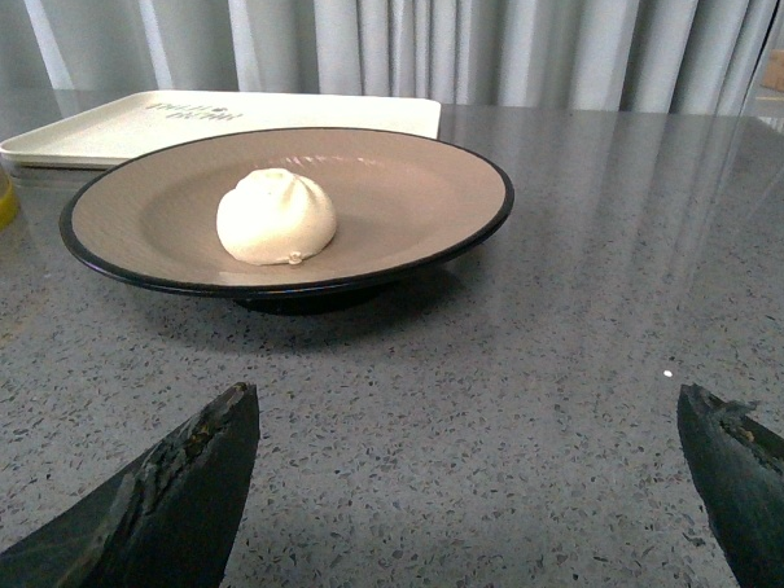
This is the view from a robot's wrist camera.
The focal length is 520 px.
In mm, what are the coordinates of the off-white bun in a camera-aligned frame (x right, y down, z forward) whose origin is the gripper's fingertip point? (-72, -52, 135)
